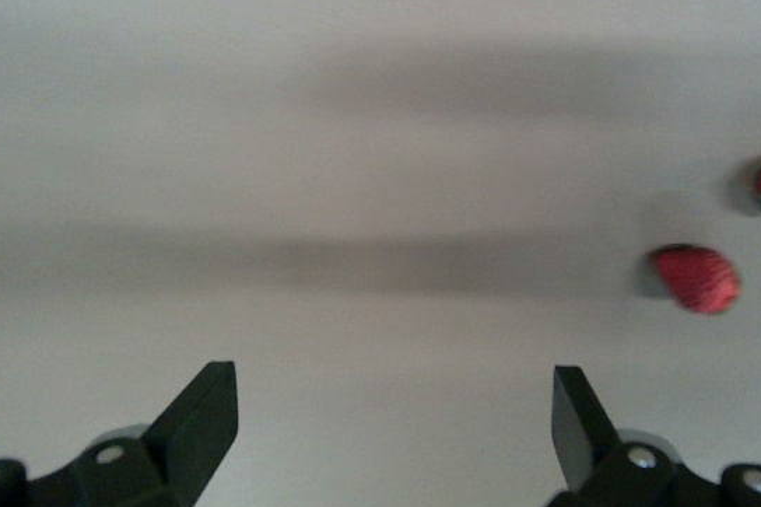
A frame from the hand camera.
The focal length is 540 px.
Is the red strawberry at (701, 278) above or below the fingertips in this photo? above
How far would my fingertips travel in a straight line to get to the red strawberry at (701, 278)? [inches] 6.7 in
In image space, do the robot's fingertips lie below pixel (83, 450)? no
